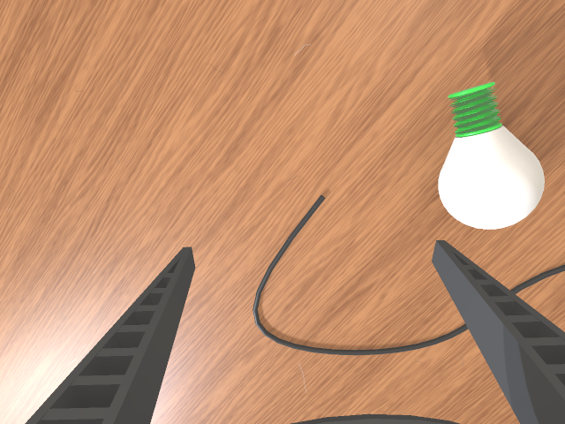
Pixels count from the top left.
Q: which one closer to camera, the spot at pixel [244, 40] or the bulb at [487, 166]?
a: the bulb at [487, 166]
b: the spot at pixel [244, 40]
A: a
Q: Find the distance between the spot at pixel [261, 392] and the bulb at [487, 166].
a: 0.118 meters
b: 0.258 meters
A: b
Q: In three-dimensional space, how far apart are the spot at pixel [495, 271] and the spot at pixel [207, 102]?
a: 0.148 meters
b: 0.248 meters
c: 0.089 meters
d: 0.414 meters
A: b
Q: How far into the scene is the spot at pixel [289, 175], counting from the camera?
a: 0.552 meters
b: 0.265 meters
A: b
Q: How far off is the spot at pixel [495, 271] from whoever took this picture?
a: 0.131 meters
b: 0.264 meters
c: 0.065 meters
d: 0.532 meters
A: b
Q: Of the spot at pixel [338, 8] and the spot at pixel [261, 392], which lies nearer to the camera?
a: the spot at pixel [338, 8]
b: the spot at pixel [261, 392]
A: a
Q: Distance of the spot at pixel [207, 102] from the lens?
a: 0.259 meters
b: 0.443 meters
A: a
